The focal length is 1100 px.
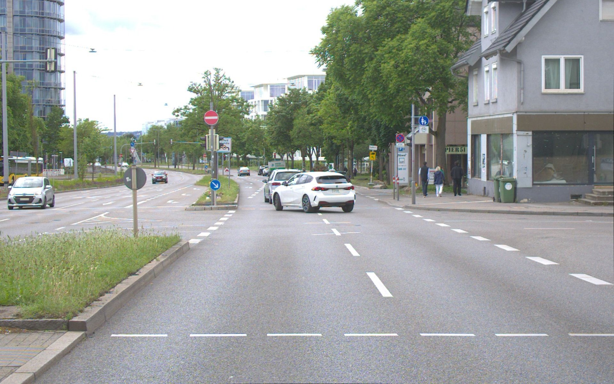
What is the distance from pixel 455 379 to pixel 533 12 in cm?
4007

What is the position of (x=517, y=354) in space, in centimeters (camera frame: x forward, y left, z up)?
(934, -181, -141)

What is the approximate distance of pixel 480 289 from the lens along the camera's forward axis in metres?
14.1

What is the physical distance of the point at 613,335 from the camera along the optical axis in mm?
10299

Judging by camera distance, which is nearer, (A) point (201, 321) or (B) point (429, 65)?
(A) point (201, 321)

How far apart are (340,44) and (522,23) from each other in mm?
17879

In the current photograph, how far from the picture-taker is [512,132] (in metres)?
46.4

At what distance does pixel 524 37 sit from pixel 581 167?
5688mm

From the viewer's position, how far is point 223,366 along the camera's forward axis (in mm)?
8622

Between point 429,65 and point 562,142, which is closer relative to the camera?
point 562,142

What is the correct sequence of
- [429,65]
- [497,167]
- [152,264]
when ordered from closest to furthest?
[152,264]
[497,167]
[429,65]

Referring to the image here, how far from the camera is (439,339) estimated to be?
32.8ft

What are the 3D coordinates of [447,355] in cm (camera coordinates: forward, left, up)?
(913, -119, -138)

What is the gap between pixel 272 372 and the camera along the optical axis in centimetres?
834

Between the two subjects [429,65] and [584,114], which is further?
[429,65]

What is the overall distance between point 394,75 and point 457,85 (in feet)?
15.3

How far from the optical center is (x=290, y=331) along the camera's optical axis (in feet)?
34.2

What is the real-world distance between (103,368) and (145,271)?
18.9ft

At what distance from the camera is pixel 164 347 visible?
9449mm

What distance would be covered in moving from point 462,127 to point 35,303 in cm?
6542

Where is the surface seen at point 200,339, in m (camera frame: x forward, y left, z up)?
(9.79, 0.93, -1.34)

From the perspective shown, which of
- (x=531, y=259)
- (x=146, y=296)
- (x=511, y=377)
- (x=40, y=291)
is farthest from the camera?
(x=531, y=259)

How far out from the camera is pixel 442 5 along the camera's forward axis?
195 ft
